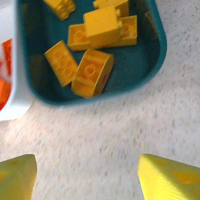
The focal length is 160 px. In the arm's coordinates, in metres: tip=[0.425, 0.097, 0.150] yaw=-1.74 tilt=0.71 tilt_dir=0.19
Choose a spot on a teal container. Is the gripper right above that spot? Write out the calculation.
Teal container: pixel (129, 89)
Going straight down, the gripper lands at: (115, 145)
Gap right in the image ≈ 0.024 m
Gap up in the image ≈ 0.059 m
Image right, in the arm's axes = (cos(yaw), sin(yaw)) = (cos(-1.74), sin(-1.74)) = (-0.168, -0.986)
Image up, in the arm's axes = (-sin(yaw), cos(yaw)) = (0.986, -0.168)
Move = gap right * image right + gap up * image up = 0.024 * (-0.168, -0.986) + 0.059 * (0.986, -0.168) = (0.054, -0.034) m
Target = tip + move = (0.425, 0.097) + (0.054, -0.034) = (0.479, 0.063) m
Distance to move = sqrt(0.054^2 + (-0.034)^2) = 0.064 m
Lined up (within 0.02 m)? 0.064 >= 0.02, so no
